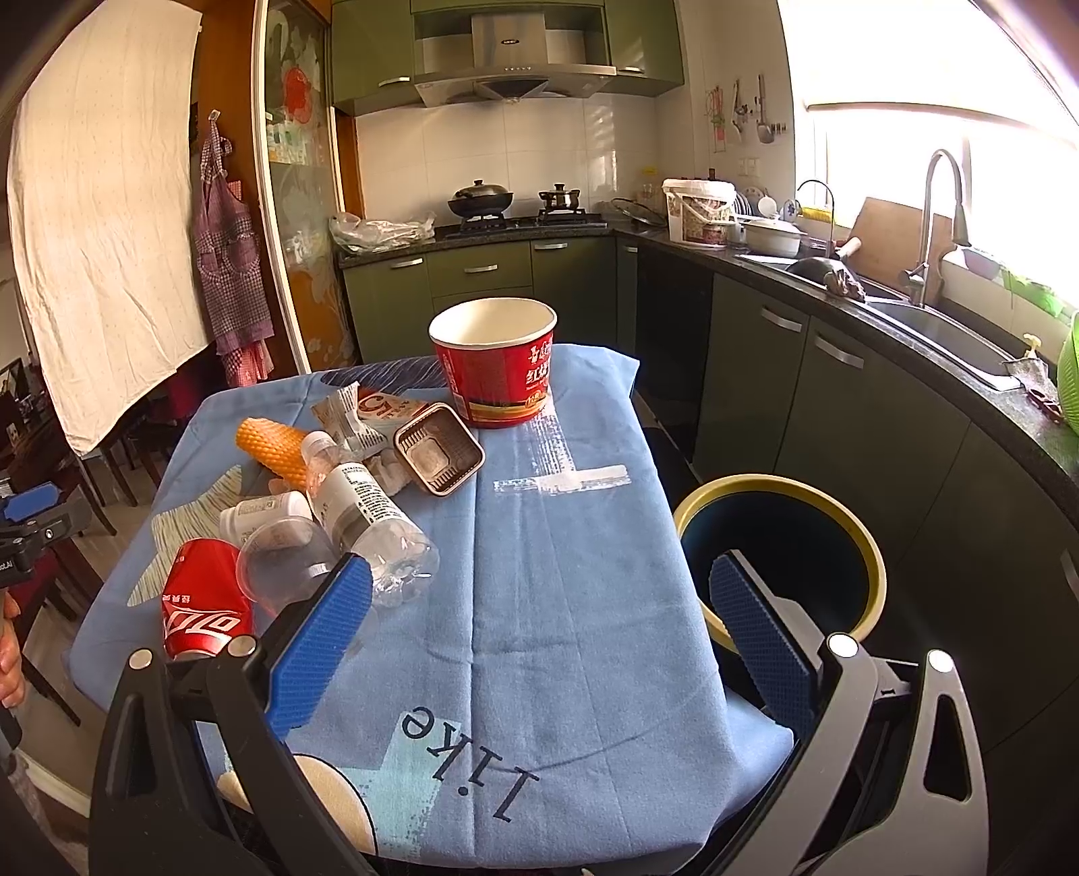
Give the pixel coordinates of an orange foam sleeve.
<274, 441>
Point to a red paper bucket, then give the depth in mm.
<496, 360>, 388 millimeters
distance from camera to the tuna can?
This photo doesn't show any tuna can.
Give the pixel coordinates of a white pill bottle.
<267, 516>
